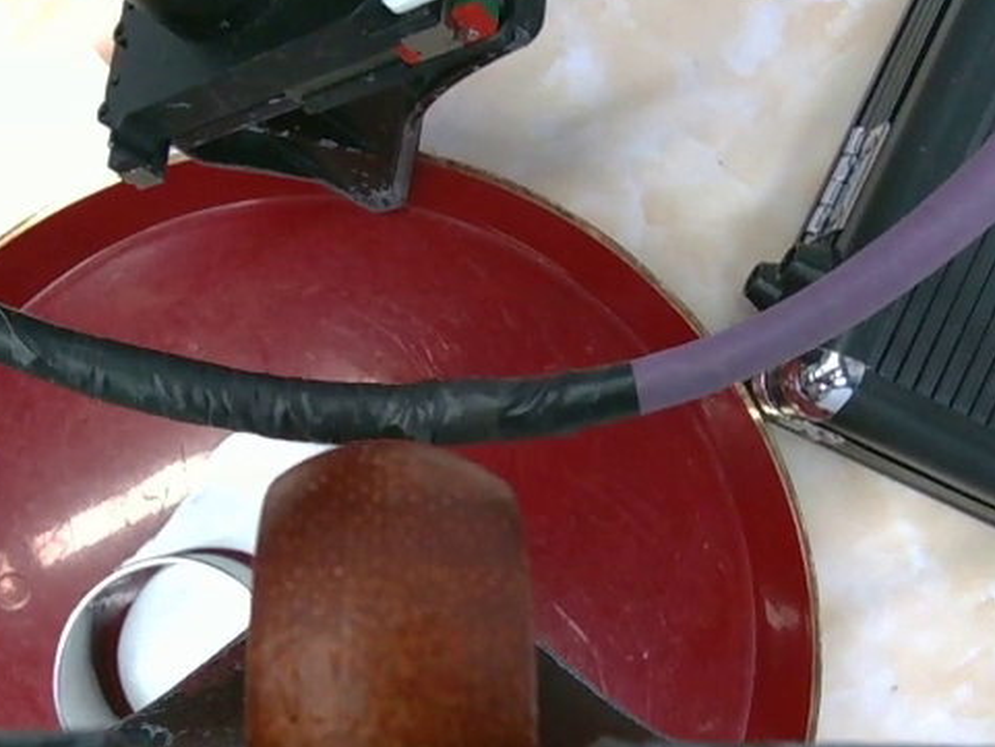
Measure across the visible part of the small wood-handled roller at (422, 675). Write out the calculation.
Physical span ≈ 2.1 cm
Opposite edges: (247, 675), (534, 675)
Span in the image = 534 - 247 = 287 px
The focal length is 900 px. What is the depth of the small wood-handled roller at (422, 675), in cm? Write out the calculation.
Distance from the camera = focal length × physical span / span in the image = 900 × 2.1 / 287 = 6.6 cm
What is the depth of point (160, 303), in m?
0.285
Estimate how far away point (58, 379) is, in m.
0.117
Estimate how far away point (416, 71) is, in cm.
16.6
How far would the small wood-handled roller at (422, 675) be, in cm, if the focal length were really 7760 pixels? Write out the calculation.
Distance from the camera = focal length × physical span / span in the image = 7760 × 2.1 / 287 = 56.8 cm
